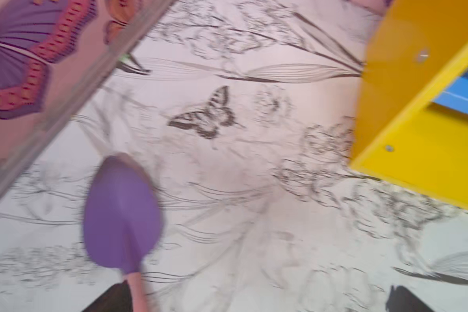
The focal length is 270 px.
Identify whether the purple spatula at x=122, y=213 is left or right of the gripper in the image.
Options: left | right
left
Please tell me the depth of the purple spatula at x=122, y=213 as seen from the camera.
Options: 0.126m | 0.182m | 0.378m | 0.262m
0.262m
